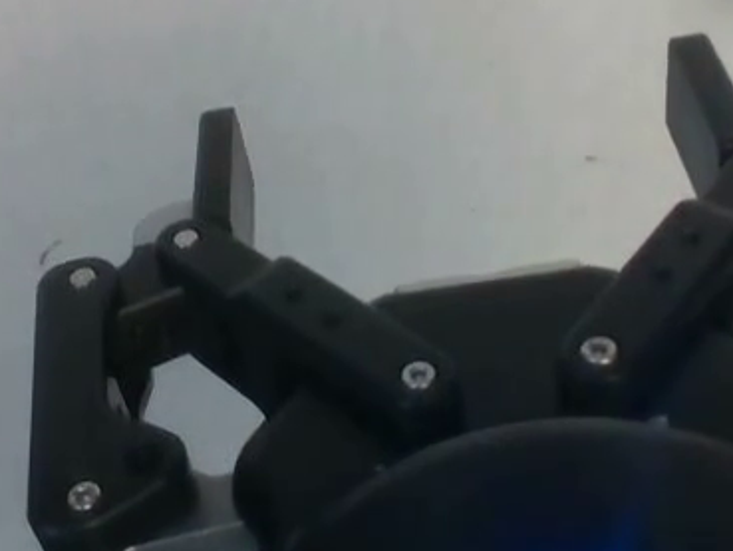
Pixel x=308, y=32 sits 0.452 m from the camera.
Pixel x=658, y=170 sits 0.488 m from the camera.
Pixel x=525, y=128 sits 0.476 m from the camera.
Pixel x=410, y=36 sits 0.454 m from the camera.
Pixel x=670, y=185 sits 0.492 m from the camera.
